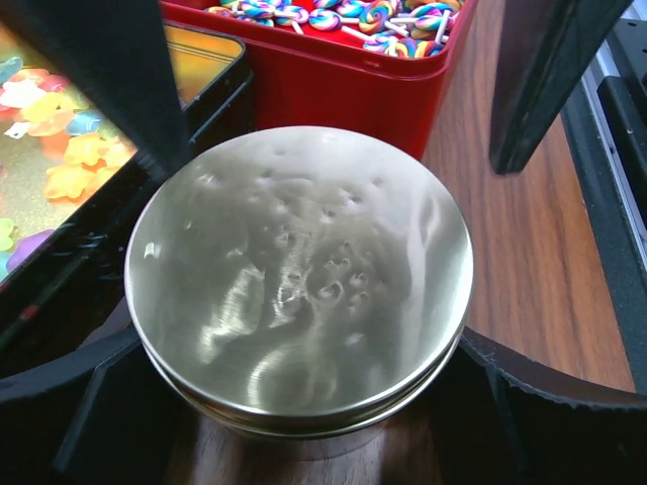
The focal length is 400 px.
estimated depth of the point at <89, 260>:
11.7cm
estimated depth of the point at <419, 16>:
25.8cm
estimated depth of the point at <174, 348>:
7.8cm
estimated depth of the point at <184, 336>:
7.9cm
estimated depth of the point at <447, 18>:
24.3cm
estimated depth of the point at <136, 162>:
12.5cm
